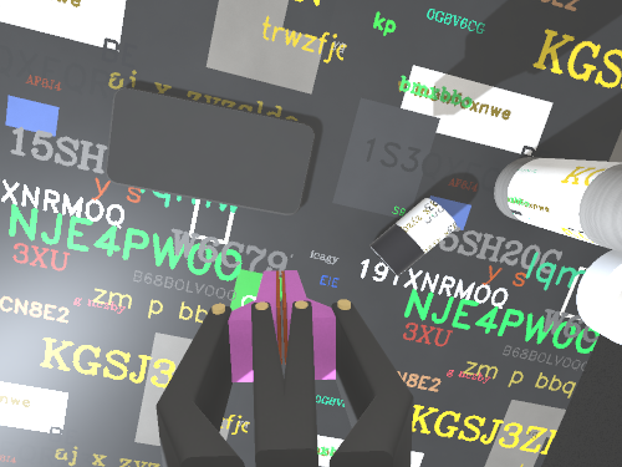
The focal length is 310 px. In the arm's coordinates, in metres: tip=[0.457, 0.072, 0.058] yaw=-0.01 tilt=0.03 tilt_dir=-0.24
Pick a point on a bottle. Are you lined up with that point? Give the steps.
Bottle: pixel (594, 201)
Where the gripper would land: (274, 225)
Gap right in the image ≈ 0.194 m
Gap up in the image ≈ 0.030 m
Image right, in the arm's axes = (cos(yaw), sin(yaw)) = (cos(-0.01), sin(-0.01)) = (1.000, -0.010)
Image up, in the arm's axes = (-sin(yaw), cos(yaw)) = (0.010, 1.000)
Move = gap right * image right + gap up * image up = 0.194 * (1.000, -0.010) + 0.030 * (0.010, 1.000) = (0.194, 0.028) m
New position = tip + move = (0.457, 0.072) + (0.194, 0.028) = (0.651, 0.100) m
Length of the move = sqrt(0.194^2 + 0.028^2) = 0.196 m
Lined up (within 0.02 m)? 0.196 >= 0.02, so no
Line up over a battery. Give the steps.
Battery: pixel (413, 235)
Where the gripper would land: (274, 225)
Gap right in the image ≈ 0.108 m
Gap up in the image ≈ -0.004 m
Image right, in the arm's axes = (cos(yaw), sin(yaw)) = (cos(-0.01), sin(-0.01)) = (1.000, -0.010)
Image up, in the arm's axes = (-sin(yaw), cos(yaw)) = (0.010, 1.000)
Move = gap right * image right + gap up * image up = 0.108 * (1.000, -0.010) + (-0.004) * (0.010, 1.000) = (0.108, -0.005) m
New position = tip + move = (0.457, 0.072) + (0.108, -0.005) = (0.565, 0.067) m
Length of the move = sqrt(0.108^2 + (-0.005)^2) = 0.108 m
Lined up before moving (within 0.02 m)? 0.108 >= 0.02, so no
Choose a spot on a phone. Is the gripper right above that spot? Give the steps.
Phone: pixel (208, 151)
Where the gripper would land: (274, 225)
Gap right in the image ≈ -0.050 m
Gap up in the image ≈ 0.066 m
Image right, in the arm's axes = (cos(yaw), sin(yaw)) = (cos(-0.01), sin(-0.01)) = (1.000, -0.010)
Image up, in the arm's axes = (-sin(yaw), cos(yaw)) = (0.010, 1.000)
Move = gap right * image right + gap up * image up = -0.050 * (1.000, -0.010) + 0.066 * (0.010, 1.000) = (-0.049, 0.067) m
New position = tip + move = (0.457, 0.072) + (-0.049, 0.067) = (0.408, 0.139) m
Length of the move = sqrt((-0.049)^2 + 0.067^2) = 0.083 m
Lined up (within 0.02 m)? 0.083 >= 0.02, so no
